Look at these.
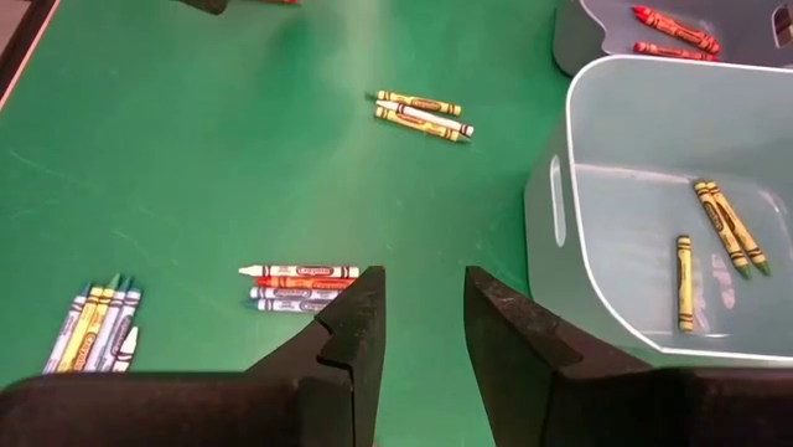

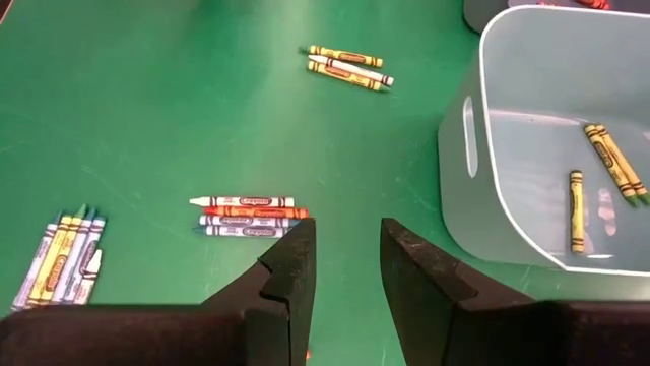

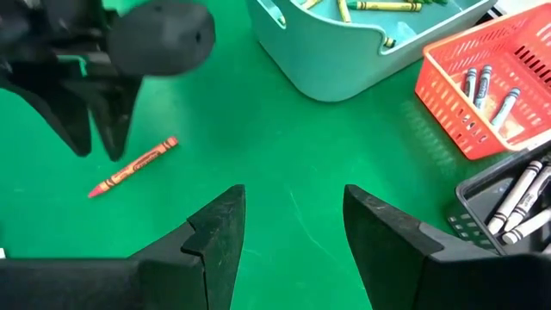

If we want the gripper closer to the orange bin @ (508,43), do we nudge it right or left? right
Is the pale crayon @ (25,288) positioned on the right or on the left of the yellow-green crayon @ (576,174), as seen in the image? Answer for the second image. left
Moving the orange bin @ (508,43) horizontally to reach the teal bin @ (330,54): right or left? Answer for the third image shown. left
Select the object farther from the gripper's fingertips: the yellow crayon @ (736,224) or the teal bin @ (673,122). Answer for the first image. the yellow crayon
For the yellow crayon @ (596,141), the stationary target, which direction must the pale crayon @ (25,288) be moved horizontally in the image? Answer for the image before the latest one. right
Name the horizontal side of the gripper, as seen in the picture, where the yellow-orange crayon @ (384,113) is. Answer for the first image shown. left
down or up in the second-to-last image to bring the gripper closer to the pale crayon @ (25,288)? down
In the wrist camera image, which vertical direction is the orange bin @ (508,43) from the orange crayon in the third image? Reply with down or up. up
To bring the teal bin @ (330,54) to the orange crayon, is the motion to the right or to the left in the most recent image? left
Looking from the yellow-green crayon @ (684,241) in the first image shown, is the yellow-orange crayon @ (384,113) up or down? up
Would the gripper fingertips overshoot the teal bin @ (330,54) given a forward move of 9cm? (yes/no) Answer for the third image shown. no
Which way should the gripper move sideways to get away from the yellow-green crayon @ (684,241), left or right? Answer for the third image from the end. left
